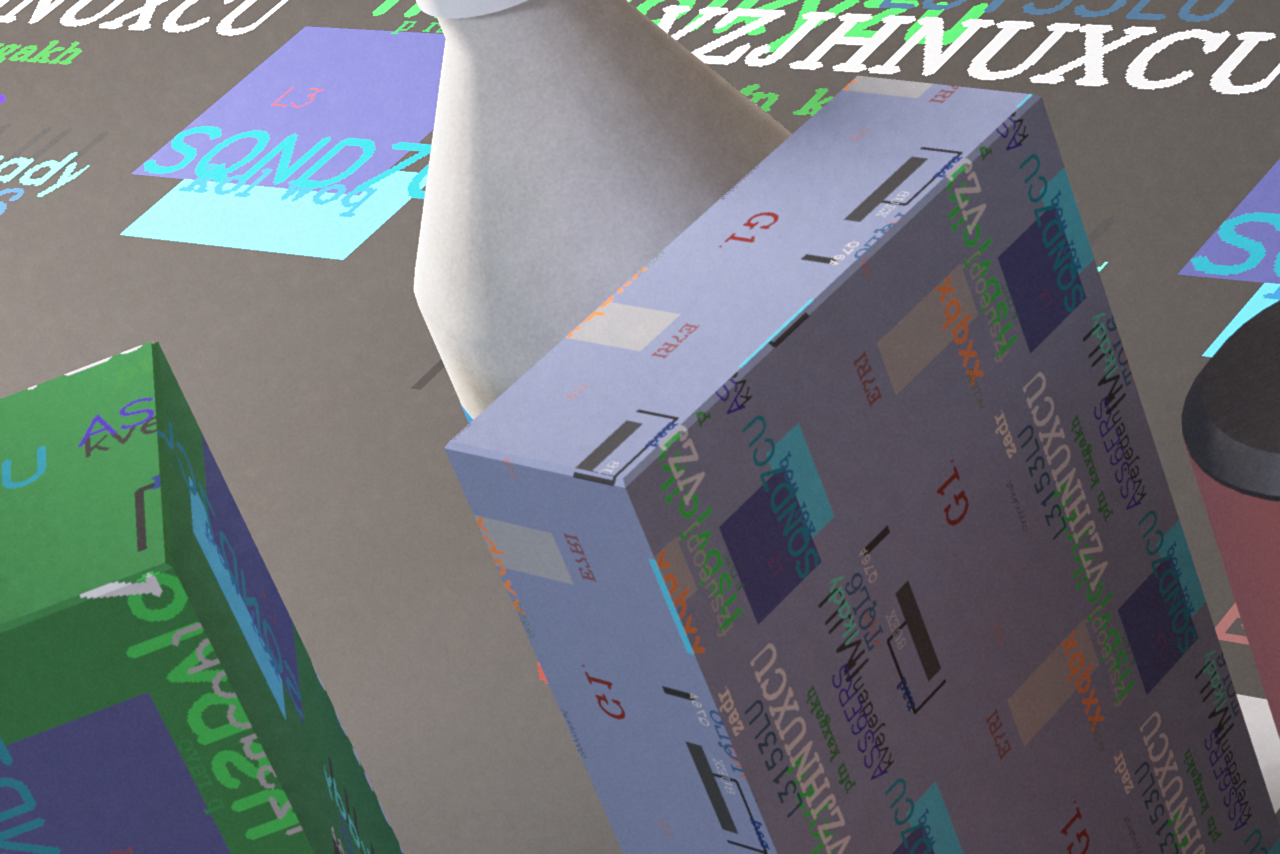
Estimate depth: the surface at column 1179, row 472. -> The camera is separated from the surface at column 1179, row 472 by 0.763 meters.
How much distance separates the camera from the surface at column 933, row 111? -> The distance between the lens and the surface at column 933, row 111 is 0.562 meters.
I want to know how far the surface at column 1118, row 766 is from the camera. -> The z-distance from the camera to the surface at column 1118, row 766 is 0.594 meters.
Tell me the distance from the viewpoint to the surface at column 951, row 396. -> From the viewpoint of this photo, the surface at column 951, row 396 is 0.552 meters away.
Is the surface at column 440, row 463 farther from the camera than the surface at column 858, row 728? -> Yes
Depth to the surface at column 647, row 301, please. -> The depth at the surface at column 647, row 301 is 0.544 meters.
